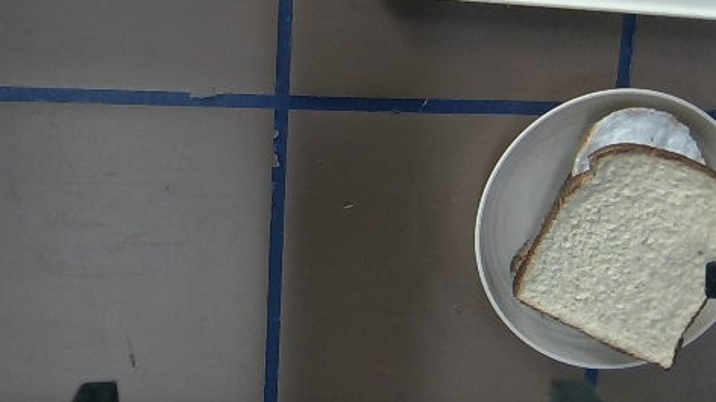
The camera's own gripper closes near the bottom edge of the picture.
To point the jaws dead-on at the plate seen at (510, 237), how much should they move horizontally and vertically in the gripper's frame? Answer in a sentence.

Shift 156 millimetres right and 46 millimetres down.

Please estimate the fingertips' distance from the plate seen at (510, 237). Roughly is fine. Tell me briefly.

My estimate: 380 millimetres.

